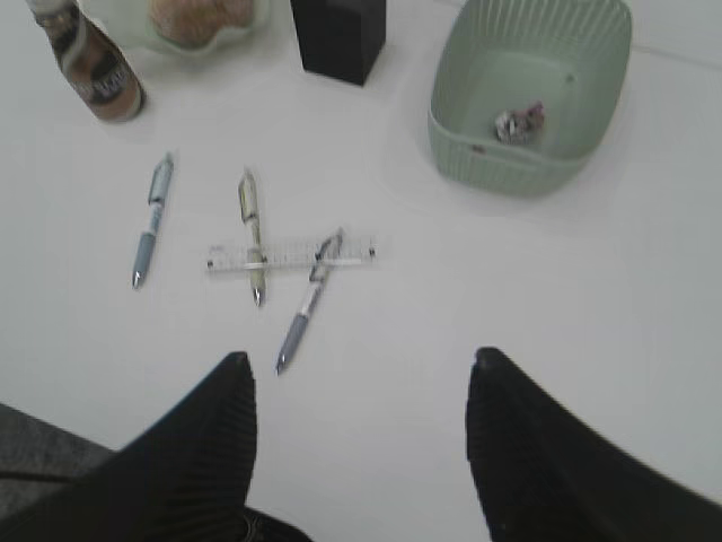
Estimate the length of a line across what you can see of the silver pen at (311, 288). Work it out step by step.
Physical size ≈ 13.8 cm
Opposite edges: (276, 370), (337, 232)
Apparent size = √((337 - 276)² + (370 - 232)²) = 151 px
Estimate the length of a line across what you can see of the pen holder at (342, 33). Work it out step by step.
Physical size ≈ 9.2 cm
Opposite edges: (299, 42), (384, 42)
Apparent size = 384 - 299 = 85 px
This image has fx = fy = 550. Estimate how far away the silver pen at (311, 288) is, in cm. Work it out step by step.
Depth = focal length × physical size / apparent size = 550 × 13.8 / 151 = 50.3 cm
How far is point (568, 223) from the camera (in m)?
0.523
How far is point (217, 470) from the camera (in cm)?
9.1
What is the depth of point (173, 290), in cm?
51.7
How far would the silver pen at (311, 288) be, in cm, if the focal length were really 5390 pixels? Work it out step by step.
Depth = focal length × physical size / apparent size = 5390 × 13.8 / 151 = 492.6 cm
